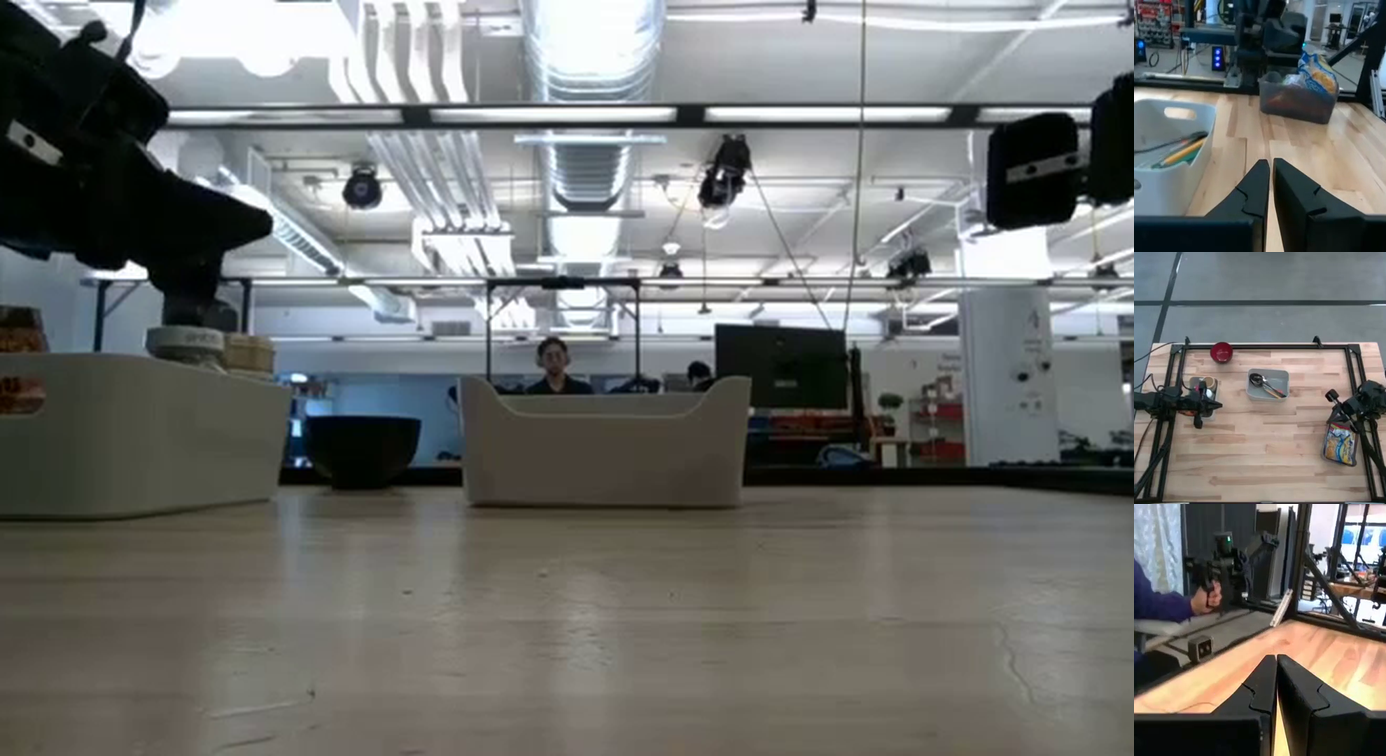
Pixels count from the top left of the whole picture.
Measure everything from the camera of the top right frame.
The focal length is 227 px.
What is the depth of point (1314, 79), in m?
0.52
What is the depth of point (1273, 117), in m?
0.57
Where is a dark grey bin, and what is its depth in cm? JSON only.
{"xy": [1297, 105], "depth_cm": 55.6}
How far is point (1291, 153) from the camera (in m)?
0.42
